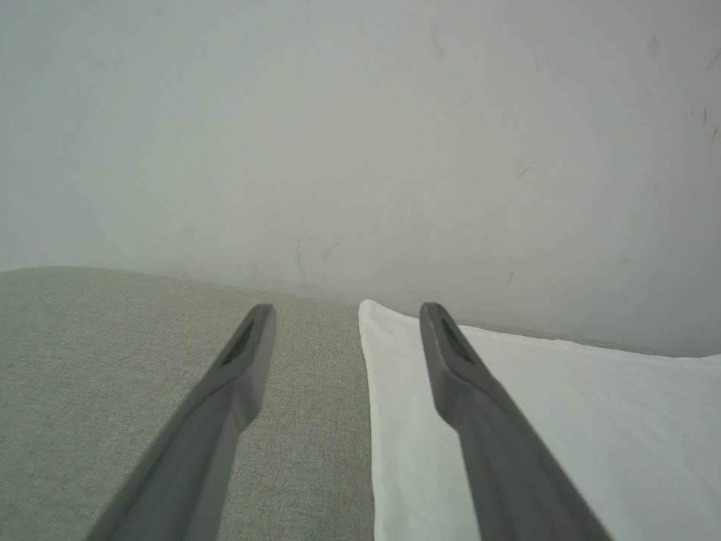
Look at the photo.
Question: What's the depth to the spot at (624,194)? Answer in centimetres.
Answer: Approx. 39.7 cm

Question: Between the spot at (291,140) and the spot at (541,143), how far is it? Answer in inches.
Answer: Approx. 10.4 in

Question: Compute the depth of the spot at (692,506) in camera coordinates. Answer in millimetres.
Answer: Approx. 184 mm

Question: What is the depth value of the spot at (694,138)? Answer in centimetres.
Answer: Approx. 36.1 cm

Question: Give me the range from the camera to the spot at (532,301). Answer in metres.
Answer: Approx. 0.473 m

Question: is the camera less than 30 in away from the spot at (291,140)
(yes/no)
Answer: Yes

